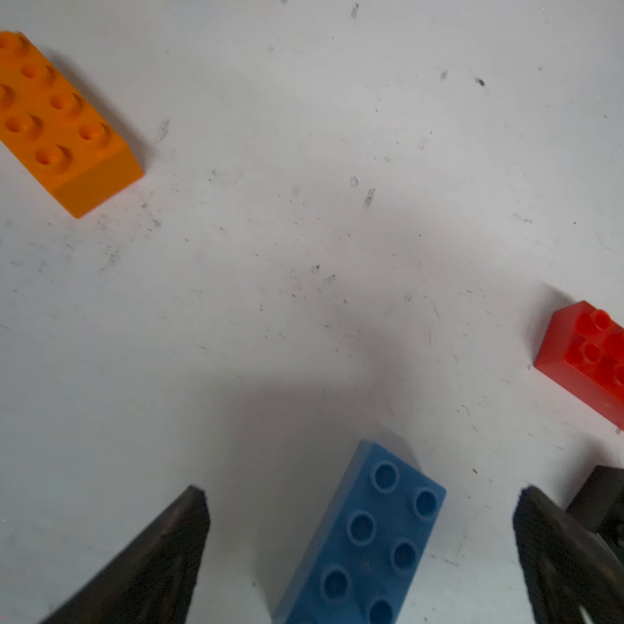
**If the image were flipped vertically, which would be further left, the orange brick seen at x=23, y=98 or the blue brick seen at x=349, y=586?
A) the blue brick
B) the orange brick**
B

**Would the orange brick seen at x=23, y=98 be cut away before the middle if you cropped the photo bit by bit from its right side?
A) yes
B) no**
B

